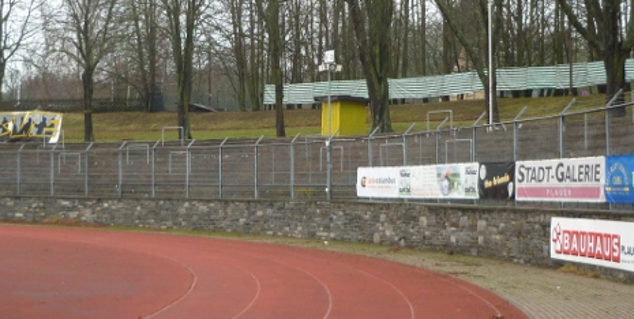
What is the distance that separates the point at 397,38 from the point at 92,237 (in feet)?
100

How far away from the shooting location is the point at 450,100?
181ft

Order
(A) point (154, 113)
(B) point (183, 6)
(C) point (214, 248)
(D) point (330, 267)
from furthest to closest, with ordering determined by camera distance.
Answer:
(A) point (154, 113)
(B) point (183, 6)
(C) point (214, 248)
(D) point (330, 267)

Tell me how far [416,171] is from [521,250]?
512 centimetres

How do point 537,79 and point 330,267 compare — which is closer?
point 330,267

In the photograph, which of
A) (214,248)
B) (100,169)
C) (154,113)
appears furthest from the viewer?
(154,113)

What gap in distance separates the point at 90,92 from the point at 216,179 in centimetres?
1778

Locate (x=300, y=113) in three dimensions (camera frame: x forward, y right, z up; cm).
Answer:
(5383, -101, 283)

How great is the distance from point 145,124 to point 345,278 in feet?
131

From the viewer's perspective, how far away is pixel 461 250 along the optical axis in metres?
23.5

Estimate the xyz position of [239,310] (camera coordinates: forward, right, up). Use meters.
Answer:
(14.39, -1.29, -2.50)

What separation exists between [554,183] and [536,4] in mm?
36266

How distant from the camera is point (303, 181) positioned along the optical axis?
30.6 metres

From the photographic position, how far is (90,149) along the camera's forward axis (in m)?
38.2

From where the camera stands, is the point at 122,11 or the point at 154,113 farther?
the point at 154,113

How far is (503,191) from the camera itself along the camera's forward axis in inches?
848

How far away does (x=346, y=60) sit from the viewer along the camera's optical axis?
191 feet

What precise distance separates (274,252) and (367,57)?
14.3 m

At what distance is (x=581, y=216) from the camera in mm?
18369

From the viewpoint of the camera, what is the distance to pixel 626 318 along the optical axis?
1270 cm

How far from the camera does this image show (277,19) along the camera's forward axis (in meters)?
45.6

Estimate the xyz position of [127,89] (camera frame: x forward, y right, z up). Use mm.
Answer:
(67905, -14801, 5483)
